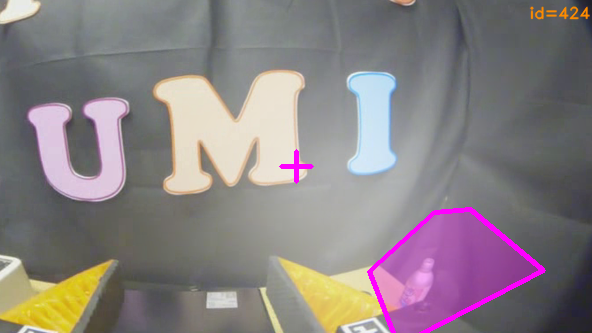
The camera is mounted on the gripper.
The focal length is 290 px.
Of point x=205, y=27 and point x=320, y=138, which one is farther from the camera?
point x=320, y=138

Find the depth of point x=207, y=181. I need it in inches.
26.3

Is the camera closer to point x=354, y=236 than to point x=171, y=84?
nope

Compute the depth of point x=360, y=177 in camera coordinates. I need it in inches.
31.9

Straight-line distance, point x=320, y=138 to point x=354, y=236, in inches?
13.9

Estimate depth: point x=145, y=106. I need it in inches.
23.4

